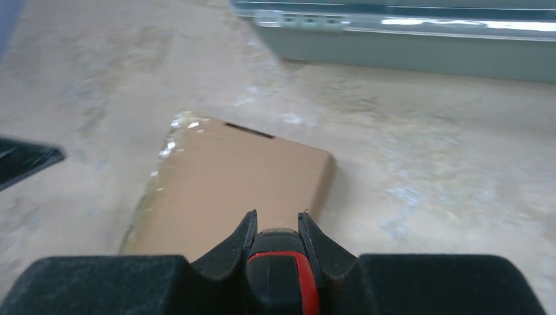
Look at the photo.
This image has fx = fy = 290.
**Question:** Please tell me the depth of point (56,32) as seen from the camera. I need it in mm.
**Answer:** 521 millimeters.

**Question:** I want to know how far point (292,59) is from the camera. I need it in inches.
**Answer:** 14.8 inches.

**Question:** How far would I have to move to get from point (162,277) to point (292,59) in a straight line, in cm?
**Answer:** 37.0 centimeters.

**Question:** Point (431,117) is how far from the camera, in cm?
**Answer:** 31.3 centimeters.

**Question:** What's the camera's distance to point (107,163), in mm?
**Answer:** 422 millimeters.

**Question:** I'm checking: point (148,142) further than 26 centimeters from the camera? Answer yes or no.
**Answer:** Yes.

